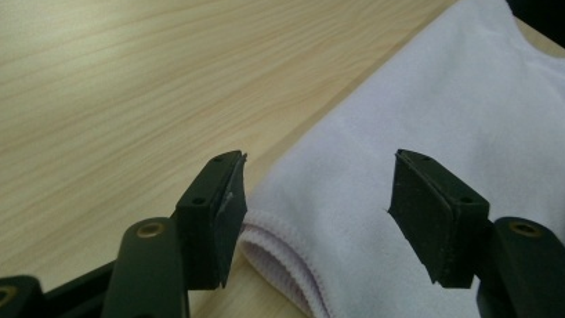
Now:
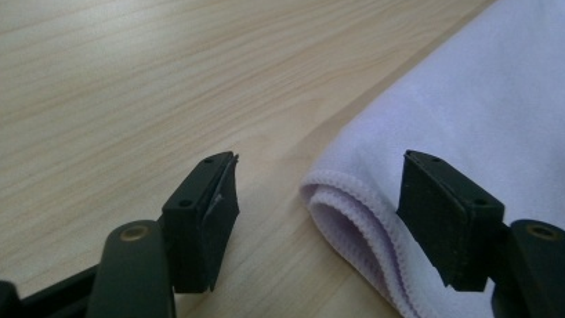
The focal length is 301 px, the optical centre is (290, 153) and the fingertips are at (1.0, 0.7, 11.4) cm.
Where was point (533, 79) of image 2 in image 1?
[457, 100]
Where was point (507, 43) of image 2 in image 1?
[432, 69]
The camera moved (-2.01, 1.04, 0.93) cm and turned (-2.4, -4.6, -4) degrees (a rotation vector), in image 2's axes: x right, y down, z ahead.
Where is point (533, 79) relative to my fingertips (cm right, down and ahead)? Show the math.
In image 1: (457, 100)
Lens distortion: small
Corrected for the turn = (457, 100) rotated by (2.4, 4.6, 4) degrees = (496, 97)
Parallax in x = 496 - 533 = -37 px
Pixels from centre = 496 - 290 = 206 px
Depth = (focal length · move right - pixels from centre · move ahead) / parallax = (301 · (-2.01) - 206 · 0.93) / (-37) = (-605.01 - 191.58) / (-37) = -796.59 / (-37) = 21.5 cm
Right of the camera ≈ 17.6 cm
Down from the camera ≈ -5.4 cm
From the fingertips = (right, down, depth) - fingertips = (17.6, -5.4, 21.5) - (1.0, 0.7, 11.4) = (16.6, -6.1, 10.1) cm
Between the fingers? no
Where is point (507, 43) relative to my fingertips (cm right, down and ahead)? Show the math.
In image 1: (432, 69)
Lens distortion: small
Corrected for the turn = (432, 69) rotated by (2.4, 4.6, 4) degrees = (471, 63)
Parallax in x = 471 - 507 = -36 px
Pixels from centre = 471 - 290 = 181 px
Depth = (focal length · move right - pixels from centre · move ahead) / parallax = (301 · (-2.01) - 181 · 0.93) / (-36) = (-605.01 - 168.33) / (-36) = -773.34 / (-36) = 21.5 cm
Right of the camera ≈ 15.7 cm
Down from the camera ≈ -8.0 cm
From the fingertips = (right, down, depth) - fingertips = (15.7, -8.0, 21.5) - (1.0, 0.7, 11.4) = (14.7, -8.7, 10.1) cm
Between the fingers? no
